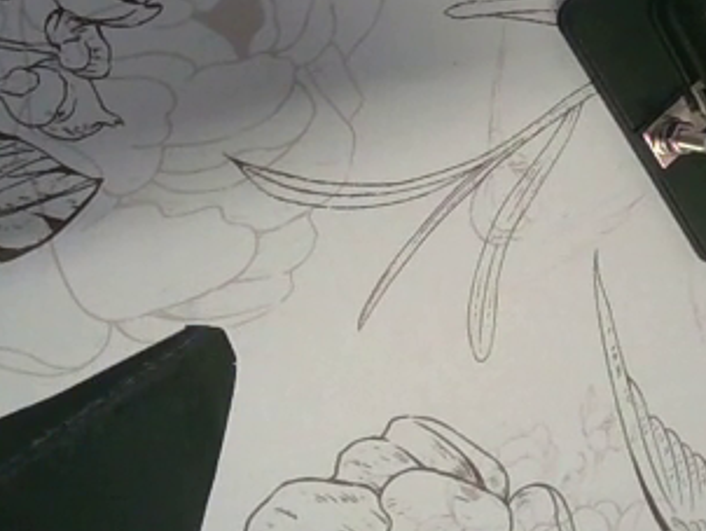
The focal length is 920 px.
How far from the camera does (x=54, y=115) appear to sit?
0.587ft

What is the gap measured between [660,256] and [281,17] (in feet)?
0.381

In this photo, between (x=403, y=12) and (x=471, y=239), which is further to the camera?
(x=471, y=239)

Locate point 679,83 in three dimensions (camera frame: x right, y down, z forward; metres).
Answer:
(0.080, -0.045, 0.215)

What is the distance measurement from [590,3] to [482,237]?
0.060m

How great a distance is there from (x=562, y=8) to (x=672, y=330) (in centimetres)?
9.5

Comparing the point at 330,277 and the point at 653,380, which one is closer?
the point at 330,277

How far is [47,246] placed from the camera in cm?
18.5

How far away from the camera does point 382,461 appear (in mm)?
223

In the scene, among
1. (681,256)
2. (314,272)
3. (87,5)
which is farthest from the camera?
(681,256)

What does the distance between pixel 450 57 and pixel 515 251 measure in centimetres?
5.0

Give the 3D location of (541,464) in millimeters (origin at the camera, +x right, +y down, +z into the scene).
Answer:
(50, 53, 239)

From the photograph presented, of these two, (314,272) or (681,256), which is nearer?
(314,272)

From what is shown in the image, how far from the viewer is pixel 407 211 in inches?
8.15

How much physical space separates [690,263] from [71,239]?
0.504ft

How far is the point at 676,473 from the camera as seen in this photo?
10.13 inches

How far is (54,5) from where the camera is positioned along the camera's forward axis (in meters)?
0.174

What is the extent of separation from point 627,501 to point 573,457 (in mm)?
26

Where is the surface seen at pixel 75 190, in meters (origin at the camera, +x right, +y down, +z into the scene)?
(-0.052, -0.014, 0.184)

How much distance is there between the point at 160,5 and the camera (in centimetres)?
17.9

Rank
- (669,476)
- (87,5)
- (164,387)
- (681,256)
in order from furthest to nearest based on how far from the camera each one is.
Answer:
(669,476), (681,256), (87,5), (164,387)

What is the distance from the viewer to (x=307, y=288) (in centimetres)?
20.4

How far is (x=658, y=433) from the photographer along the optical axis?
9.87 inches
